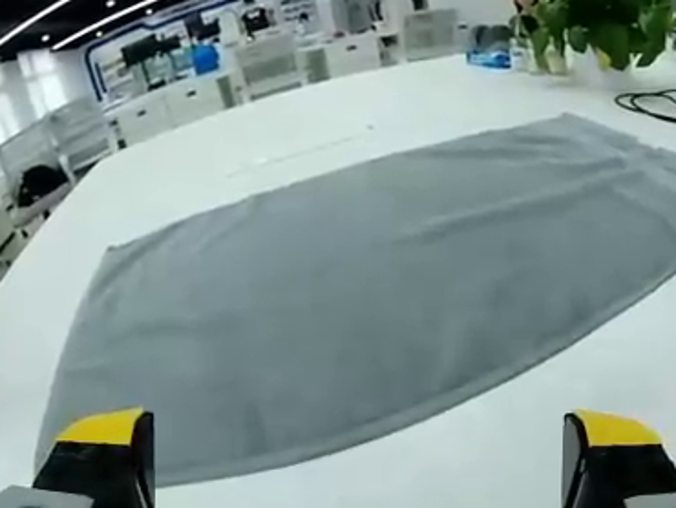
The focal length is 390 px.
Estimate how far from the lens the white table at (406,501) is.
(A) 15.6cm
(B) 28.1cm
(A) 15.6cm
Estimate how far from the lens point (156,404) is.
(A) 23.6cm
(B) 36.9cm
(A) 23.6cm
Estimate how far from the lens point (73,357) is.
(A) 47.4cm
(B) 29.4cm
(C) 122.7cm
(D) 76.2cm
(B) 29.4cm
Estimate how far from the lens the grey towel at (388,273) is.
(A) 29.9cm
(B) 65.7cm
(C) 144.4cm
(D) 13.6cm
(A) 29.9cm
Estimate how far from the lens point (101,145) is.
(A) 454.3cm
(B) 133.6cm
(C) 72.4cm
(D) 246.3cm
(D) 246.3cm
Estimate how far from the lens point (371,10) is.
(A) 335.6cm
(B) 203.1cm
(A) 335.6cm
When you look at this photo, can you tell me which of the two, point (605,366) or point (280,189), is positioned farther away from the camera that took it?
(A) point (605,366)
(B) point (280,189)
(B) point (280,189)
